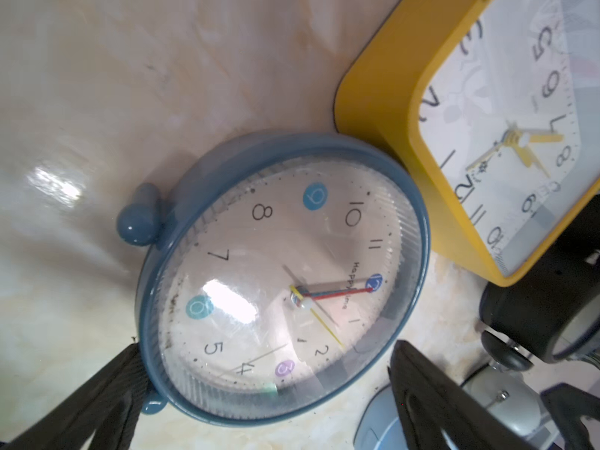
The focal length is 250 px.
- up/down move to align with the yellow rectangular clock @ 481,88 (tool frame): 85 mm up
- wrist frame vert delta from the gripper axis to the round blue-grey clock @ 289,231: 41 mm up
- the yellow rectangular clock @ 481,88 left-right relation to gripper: right
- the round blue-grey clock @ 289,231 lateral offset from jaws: 9 mm to the right
